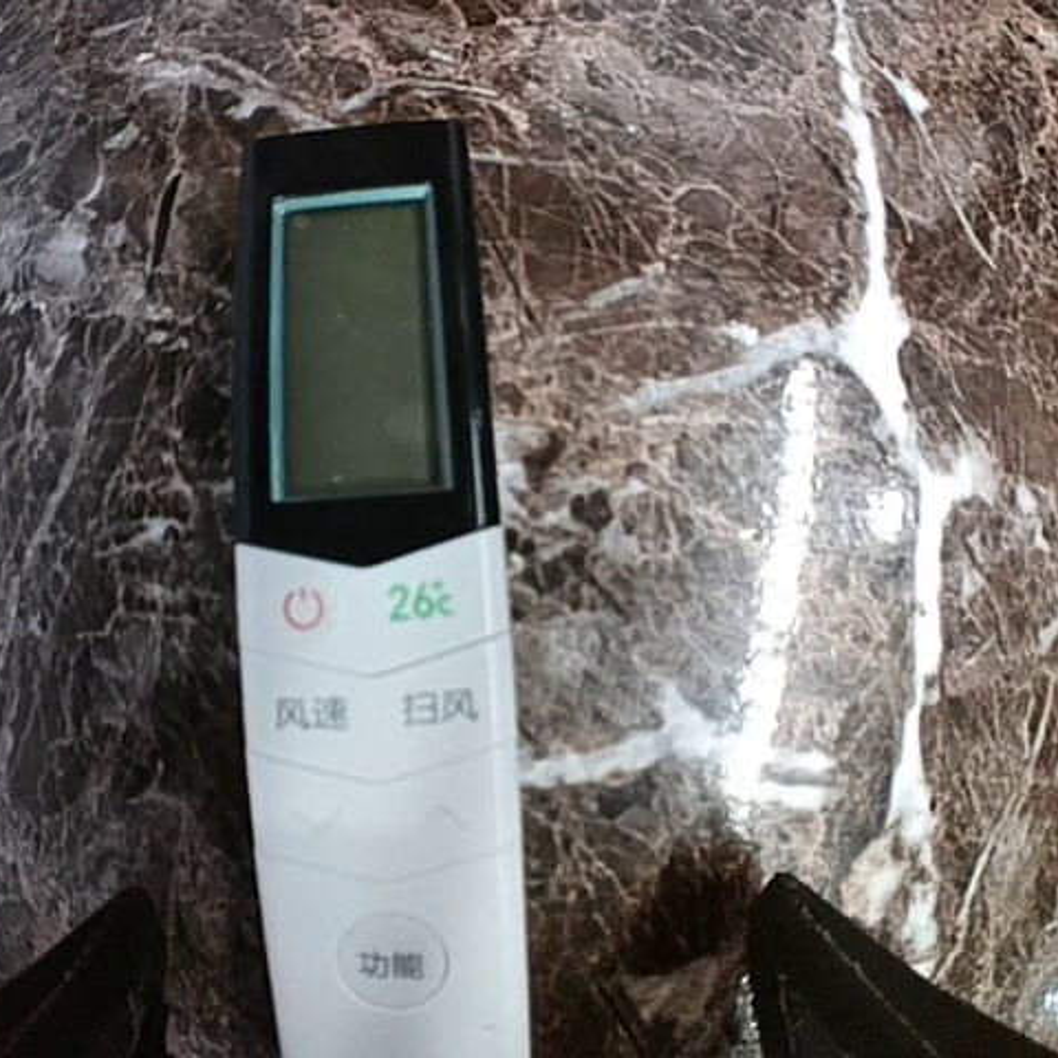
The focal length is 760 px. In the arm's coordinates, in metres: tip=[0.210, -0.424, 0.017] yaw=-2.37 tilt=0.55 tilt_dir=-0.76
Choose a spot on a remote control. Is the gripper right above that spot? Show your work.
Remote control: pixel (369, 552)
Going straight down, the gripper lands at: (459, 932)
Offset right in the image ≈ -0.008 m
Offset up in the image ≈ 0.049 m
Image right, in the arm's axes = (cos(yaw), sin(yaw)) = (cos(-2.37), sin(-2.37)) = (-0.717, -0.697)
Image up, in the arm's axes = (-sin(yaw), cos(yaw)) = (0.697, -0.717)
Move = offset right × image right + offset up × image up = -0.008 × (-0.717, -0.697) + 0.049 × (0.697, -0.717) = (0.040, -0.030) m
Target = tip + move = (0.210, -0.424) + (0.040, -0.030) = (0.250, -0.454) m
Length of the move = √(0.040² + (-0.030)²) = 0.050 m
Lined up (within 0.02 m)? 0.050 ≥ 0.02, so no
